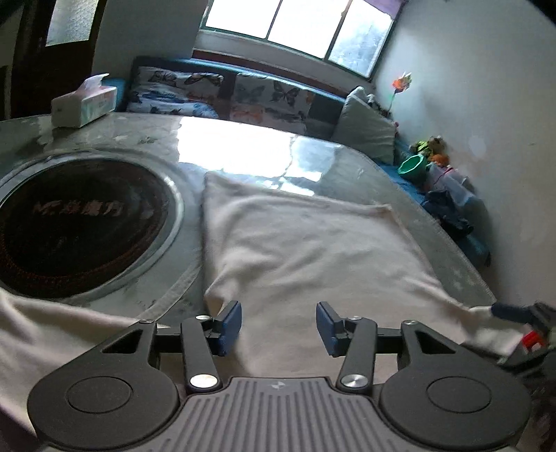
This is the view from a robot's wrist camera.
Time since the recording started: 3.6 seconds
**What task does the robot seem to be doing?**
It seems to be handling or folding a piece of cloth on a table.

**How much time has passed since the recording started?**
3.6 seconds have passed since the recording started.

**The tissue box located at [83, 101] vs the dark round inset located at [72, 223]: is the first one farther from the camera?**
yes

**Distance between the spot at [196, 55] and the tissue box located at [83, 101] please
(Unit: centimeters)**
184.7 centimetres

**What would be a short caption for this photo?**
Gripper over cream fabric on a table

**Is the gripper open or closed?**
It is open

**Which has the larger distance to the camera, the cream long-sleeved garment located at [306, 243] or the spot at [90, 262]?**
the cream long-sleeved garment located at [306, 243]

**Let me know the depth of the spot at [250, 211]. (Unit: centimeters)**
26.3 centimetres

